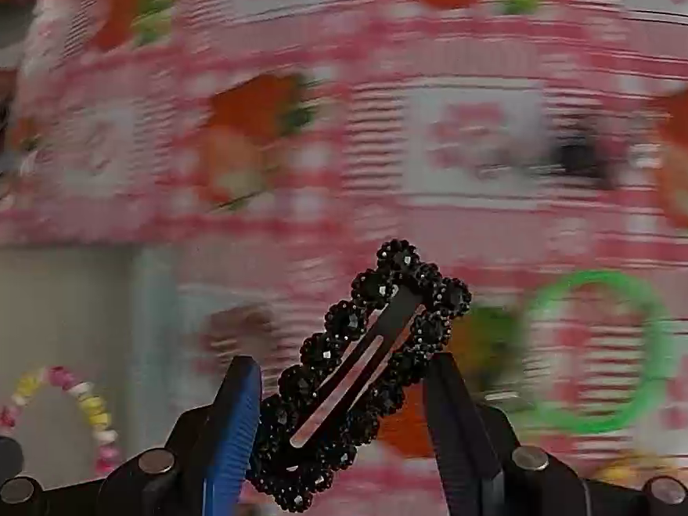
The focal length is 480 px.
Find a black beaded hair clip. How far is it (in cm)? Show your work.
Location: (401, 288)
Edges: (302, 343), (394, 411)
Span in the image = sqrt((394 - 302)^2 + (411 - 343)^2) = 114 px
True span ≈ 3.0 cm
Depth = focal length * true span / span in the image = 480 * 3.0 / 114 = 12.6 cm
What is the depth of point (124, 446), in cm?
26.1
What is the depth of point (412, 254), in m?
0.131
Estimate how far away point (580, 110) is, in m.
0.224
